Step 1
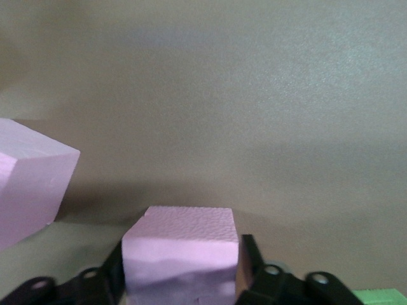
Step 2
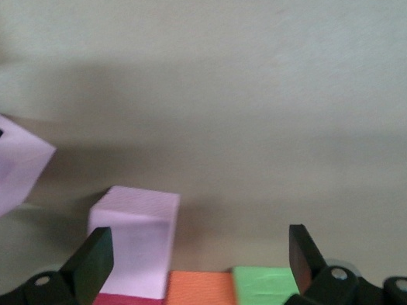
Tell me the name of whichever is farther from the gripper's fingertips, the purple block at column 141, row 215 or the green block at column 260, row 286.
The green block.
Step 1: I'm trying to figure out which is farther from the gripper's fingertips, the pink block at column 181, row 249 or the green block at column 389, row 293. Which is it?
The green block.
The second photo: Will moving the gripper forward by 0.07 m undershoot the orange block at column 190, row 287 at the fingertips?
Yep.
